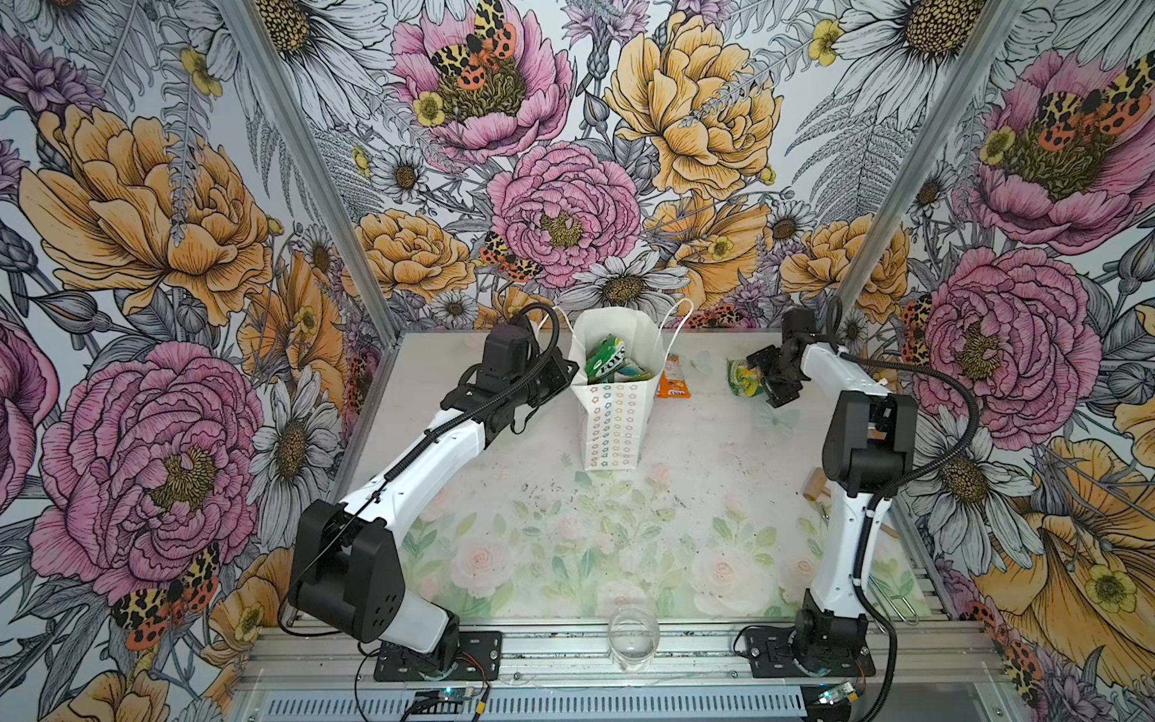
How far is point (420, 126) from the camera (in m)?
0.873
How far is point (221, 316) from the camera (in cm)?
69.9
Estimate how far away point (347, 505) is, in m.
0.454
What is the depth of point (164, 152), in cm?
60.5
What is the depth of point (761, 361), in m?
0.973
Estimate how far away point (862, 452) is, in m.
0.606
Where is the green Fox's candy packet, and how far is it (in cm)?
(629, 369), 89.4 cm
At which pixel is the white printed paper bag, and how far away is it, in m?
(614, 416), 0.853 m
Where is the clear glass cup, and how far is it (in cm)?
(632, 628), 78.6 cm
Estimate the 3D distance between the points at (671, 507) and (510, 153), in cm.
78.1
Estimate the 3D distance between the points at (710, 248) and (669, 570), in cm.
71.2
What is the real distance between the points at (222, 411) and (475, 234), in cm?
59.7
